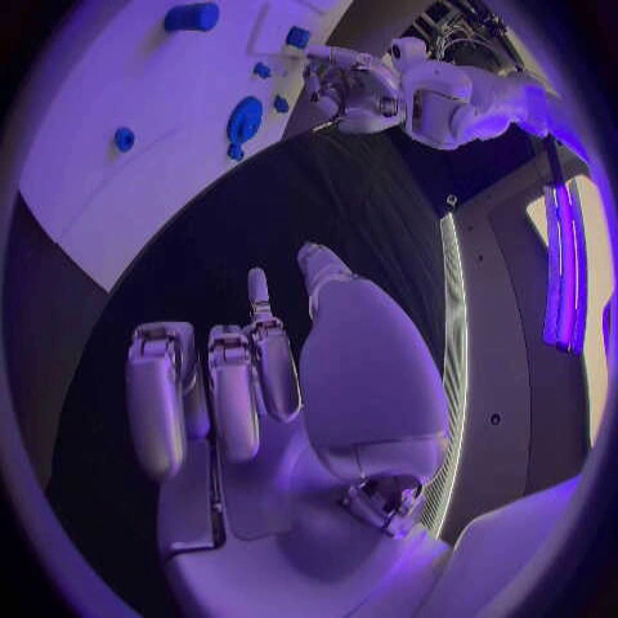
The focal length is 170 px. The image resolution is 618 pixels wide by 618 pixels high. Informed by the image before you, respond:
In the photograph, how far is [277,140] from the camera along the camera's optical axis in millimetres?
305

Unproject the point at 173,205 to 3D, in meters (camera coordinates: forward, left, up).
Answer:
(0.178, 0.175, 0.111)

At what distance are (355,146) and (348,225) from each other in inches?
32.43

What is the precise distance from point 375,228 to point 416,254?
59.7cm

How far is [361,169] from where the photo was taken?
113.4cm

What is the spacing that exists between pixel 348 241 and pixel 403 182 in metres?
1.441

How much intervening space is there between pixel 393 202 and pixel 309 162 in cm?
88.1

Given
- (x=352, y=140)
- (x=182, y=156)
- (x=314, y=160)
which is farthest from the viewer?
(x=352, y=140)

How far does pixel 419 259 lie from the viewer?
4.392 ft

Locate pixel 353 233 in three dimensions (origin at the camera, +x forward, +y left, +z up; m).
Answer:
(0.917, -0.276, 0.337)

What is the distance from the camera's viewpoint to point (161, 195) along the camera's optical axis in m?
0.147

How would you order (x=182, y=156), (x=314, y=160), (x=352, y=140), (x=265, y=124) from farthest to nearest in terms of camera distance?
(x=352, y=140)
(x=314, y=160)
(x=265, y=124)
(x=182, y=156)

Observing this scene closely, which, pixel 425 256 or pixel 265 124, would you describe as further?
pixel 425 256

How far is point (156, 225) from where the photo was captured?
0.551 feet

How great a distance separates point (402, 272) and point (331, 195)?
2.218ft

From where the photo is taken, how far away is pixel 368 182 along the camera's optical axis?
1147 millimetres

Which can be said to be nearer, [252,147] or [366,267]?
[252,147]

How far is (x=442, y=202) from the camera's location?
6.609 feet

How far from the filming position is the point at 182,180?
0.540ft

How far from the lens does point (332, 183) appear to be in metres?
0.910

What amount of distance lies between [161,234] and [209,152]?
112 mm

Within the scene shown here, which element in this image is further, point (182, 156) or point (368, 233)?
point (368, 233)

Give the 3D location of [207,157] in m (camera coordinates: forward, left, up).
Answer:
(0.179, 0.129, 0.163)
